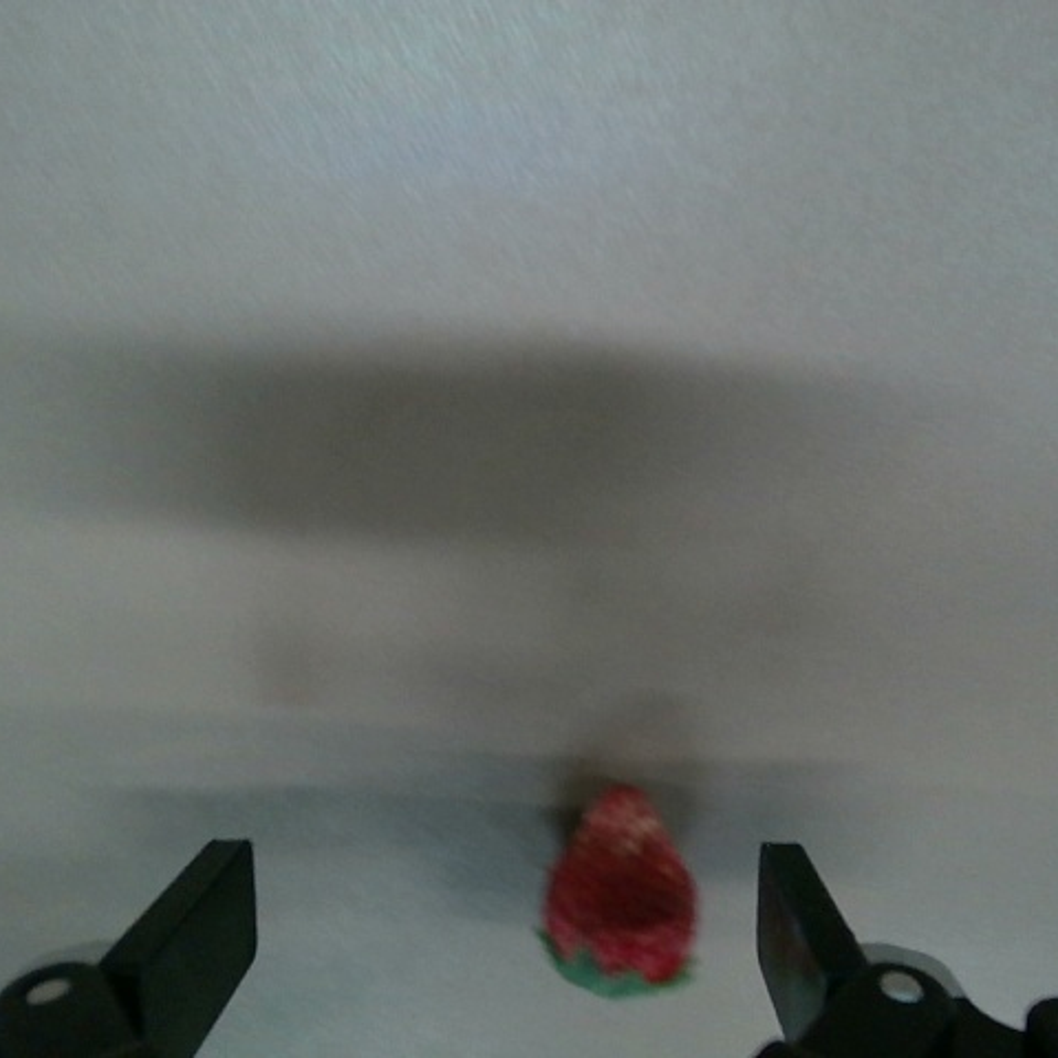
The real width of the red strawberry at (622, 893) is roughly 2.8 cm.
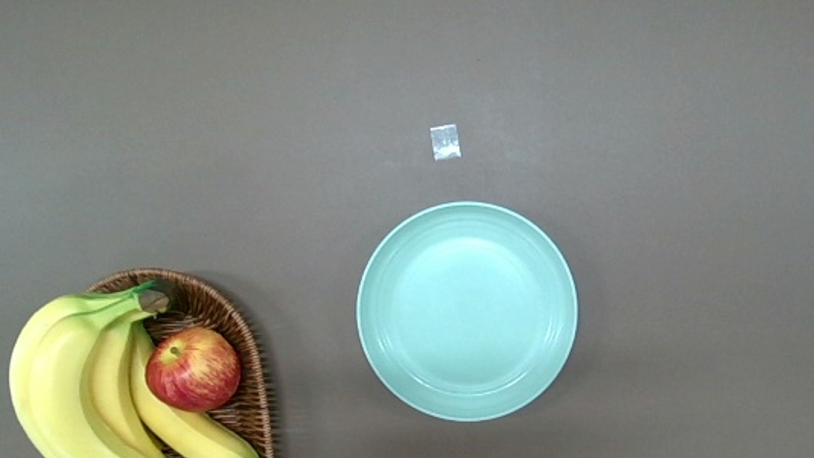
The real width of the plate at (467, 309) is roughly 19.7 cm.
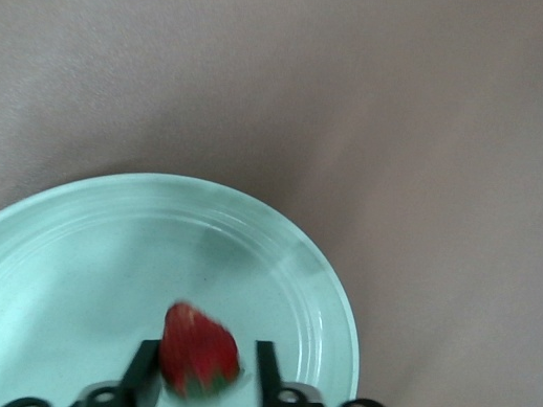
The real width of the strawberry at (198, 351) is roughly 2.7 cm.
